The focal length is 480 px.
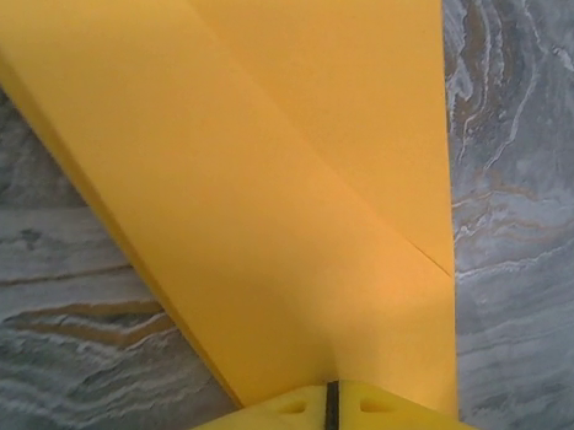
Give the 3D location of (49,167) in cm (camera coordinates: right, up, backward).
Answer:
(-3.1, 0.6, -6.5)

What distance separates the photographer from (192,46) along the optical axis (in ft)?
0.225

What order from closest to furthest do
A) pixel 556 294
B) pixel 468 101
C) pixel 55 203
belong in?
pixel 55 203
pixel 468 101
pixel 556 294

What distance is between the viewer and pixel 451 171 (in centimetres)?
10.3

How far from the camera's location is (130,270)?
0.072 metres

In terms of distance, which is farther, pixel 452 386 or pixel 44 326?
pixel 452 386

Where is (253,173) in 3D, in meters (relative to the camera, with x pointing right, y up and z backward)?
(-0.005, 0.006, -0.076)

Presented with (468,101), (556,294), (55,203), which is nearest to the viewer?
(55,203)

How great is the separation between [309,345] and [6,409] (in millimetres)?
46

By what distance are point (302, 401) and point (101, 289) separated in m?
0.036

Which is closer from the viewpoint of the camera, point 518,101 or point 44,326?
point 44,326

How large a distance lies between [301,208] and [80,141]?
3.5 cm

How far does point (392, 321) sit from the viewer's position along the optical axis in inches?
3.78

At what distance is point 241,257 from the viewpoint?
0.251ft

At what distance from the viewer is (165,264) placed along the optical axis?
71 mm

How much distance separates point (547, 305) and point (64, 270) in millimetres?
122

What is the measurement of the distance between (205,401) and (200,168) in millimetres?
39

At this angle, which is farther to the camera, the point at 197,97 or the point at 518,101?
the point at 518,101

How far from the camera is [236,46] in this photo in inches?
2.87

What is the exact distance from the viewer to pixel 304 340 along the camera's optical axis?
0.085 meters

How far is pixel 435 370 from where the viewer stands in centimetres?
10.5

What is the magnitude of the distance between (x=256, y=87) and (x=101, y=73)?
0.022m

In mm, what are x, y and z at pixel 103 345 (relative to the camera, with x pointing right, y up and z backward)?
(-26, -19, -71)
